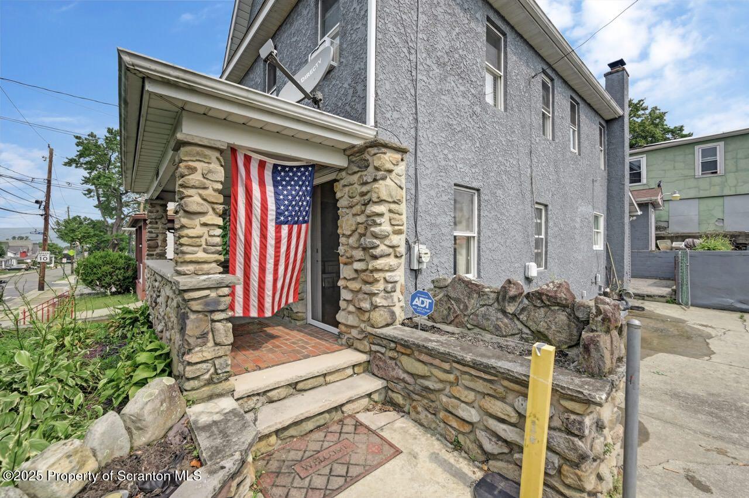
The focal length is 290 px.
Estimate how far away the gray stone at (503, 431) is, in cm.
192.2
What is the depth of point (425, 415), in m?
2.363
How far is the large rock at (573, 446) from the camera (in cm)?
168.5
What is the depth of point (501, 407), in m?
1.930
